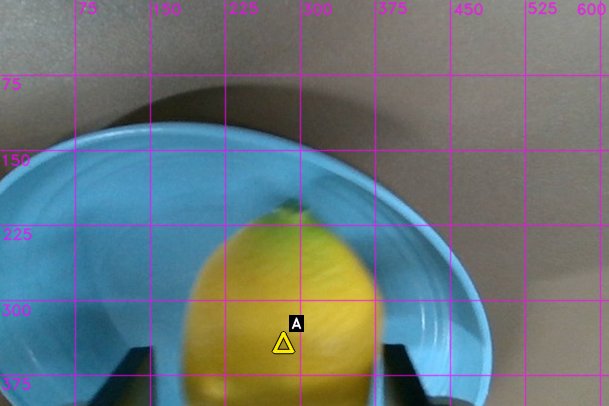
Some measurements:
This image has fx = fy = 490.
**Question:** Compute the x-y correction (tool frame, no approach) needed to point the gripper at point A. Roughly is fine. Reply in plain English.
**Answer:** Before approaching point A, the arm must first move 1 cm right and 2 cm up.

